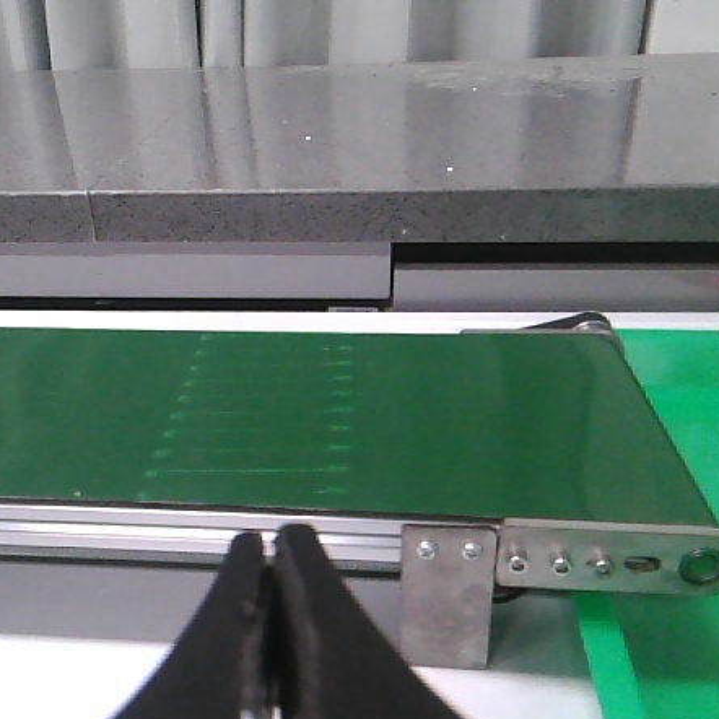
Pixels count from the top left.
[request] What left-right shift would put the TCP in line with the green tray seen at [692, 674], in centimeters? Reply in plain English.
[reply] The side-to-side move that centers the gripper on the green tray seen at [692, 674] is 15.7 cm right.
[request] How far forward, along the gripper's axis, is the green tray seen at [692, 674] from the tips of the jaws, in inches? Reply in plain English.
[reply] The along-axis distance from the fingertips to the green tray seen at [692, 674] works out to 5.9 in.
